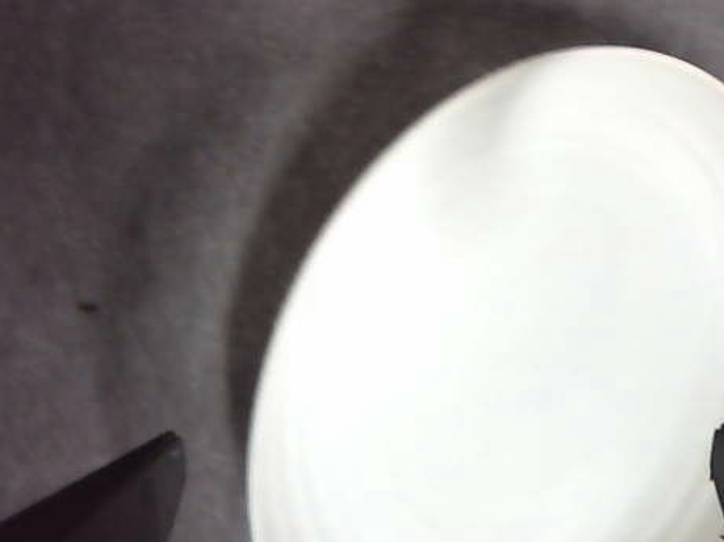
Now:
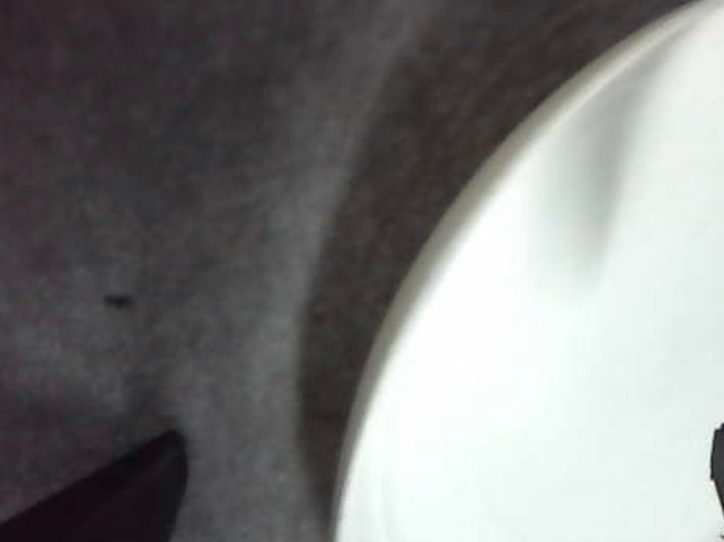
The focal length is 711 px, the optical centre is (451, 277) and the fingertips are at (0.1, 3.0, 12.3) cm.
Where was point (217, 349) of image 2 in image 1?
[162, 346]
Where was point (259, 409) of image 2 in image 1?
[197, 396]
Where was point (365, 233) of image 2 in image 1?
[271, 257]
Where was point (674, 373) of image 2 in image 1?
[548, 373]
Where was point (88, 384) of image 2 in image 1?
[67, 370]
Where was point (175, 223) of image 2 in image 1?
[127, 249]
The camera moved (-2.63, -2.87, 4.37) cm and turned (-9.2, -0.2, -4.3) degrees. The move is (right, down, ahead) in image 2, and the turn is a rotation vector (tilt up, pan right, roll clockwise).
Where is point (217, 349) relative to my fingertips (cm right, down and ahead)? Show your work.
Match in image 1: (162, 346)
Lens distortion: small
Corrected for the turn = (162, 346) rotated by (9.2, 0.2, 4.3) degrees = (165, 210)
Parallax in y = 210 - 349 = -139 px
Pixels from centre = 210 - 277 = -67 px
Depth = (focal length * move down - pixels from centre * move ahead) / parallax = (711 * (-2.87) - (-67) * 4.37) / (-139) = (-2040.57 - (-292.79)) / (-139) = -1747.78 / (-139) = 12.6 cm
Right of the camera = (x - centre x) * depth / focal length = (217 - 451) * 12.6 / 711 = -4.1 cm
Down from the camera = (y - centre y) * depth / focal length = (349 - 277) * 12.6 / 711 = 1.3 cm
Offset = (right, down, depth) - fingertips = (-4.1, 1.3, 12.6) - (0.1, 3.0, 12.3) = (-4.2, -1.7, 0.3) cm
Between the fingers? maybe
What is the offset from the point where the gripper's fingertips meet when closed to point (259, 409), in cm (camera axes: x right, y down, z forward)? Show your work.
Match in image 1: (197, 396)
Lens distortion: small
Corrected for the turn = (197, 396) rotated by (9.2, 0.2, 4.3) degrees = (199, 262)
Parallax in y = 262 - 409 = -147 px
Pixels from centre = 262 - 277 = -15 px
Depth = (focal length * move down - pixels from centre * move ahead) / parallax = (711 * (-2.87) - (-15) * 4.37) / (-147) = (-2040.57 - (-65.55)) / (-147) = -1975.02 / (-147) = 13.4 cm
Right of the camera = (x - centre x) * depth / focal length = (259 - 451) * 13.4 / 711 = -3.6 cm
Down from the camera = (y - centre y) * depth / focal length = (409 - 277) * 13.4 / 711 = 2.5 cm
Offset = (right, down, depth) - fingertips = (-3.6, 2.5, 13.4) - (0.1, 3.0, 12.3) = (-3.7, -0.5, 1.1) cm
Between the fingers? maybe
